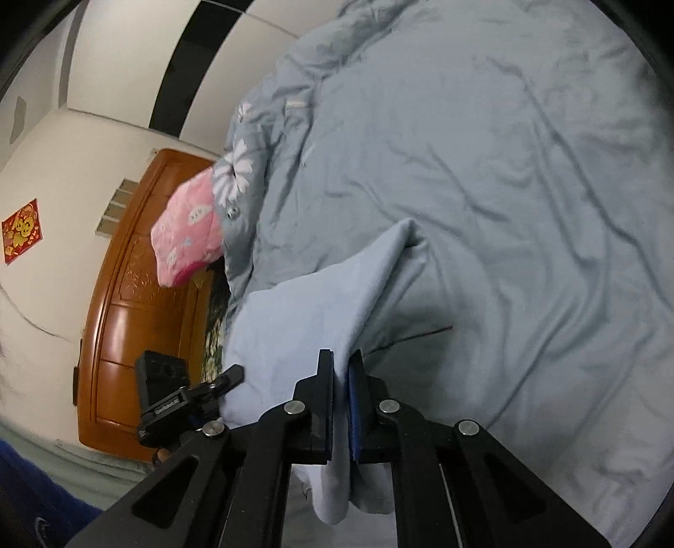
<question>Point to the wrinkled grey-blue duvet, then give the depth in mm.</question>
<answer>(506, 189), 162 mm</answer>
